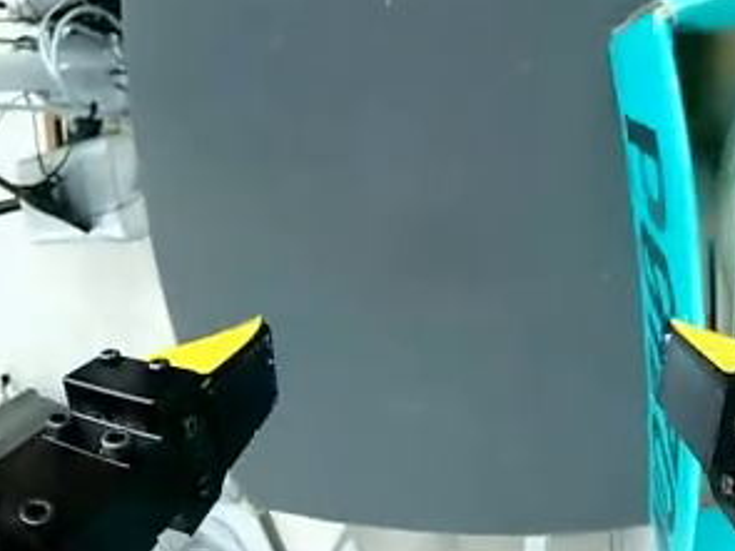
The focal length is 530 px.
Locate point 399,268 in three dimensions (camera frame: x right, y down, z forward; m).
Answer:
(0.022, -0.005, 0.371)

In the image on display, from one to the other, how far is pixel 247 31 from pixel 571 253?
277mm

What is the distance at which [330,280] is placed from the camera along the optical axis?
1.292 ft

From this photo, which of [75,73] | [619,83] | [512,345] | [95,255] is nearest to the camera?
[619,83]

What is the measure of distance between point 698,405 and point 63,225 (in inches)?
52.50

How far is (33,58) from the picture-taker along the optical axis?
3.066ft

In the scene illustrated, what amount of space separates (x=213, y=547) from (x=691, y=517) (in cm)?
197.6

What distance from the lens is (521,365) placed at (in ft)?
1.20

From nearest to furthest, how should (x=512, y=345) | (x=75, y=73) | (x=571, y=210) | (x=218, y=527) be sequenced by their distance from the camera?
(x=571, y=210) → (x=512, y=345) → (x=75, y=73) → (x=218, y=527)

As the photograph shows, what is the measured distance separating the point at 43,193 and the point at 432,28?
1.04 meters

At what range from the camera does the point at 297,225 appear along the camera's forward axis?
38.7 centimetres

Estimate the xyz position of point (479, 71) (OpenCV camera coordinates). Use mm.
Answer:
(68, -127, 305)

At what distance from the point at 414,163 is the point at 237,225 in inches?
6.06

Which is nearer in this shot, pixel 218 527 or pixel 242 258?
pixel 242 258

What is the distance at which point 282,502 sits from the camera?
1.694 feet

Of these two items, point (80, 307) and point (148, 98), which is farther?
point (80, 307)

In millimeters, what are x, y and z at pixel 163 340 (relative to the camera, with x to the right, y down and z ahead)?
(-638, 226, 1562)

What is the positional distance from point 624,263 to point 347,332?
0.681 ft

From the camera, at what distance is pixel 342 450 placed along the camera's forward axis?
45.4cm

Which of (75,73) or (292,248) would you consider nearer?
(292,248)

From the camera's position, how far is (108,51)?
1.08 meters

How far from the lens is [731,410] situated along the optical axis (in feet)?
0.25

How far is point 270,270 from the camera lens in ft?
1.35
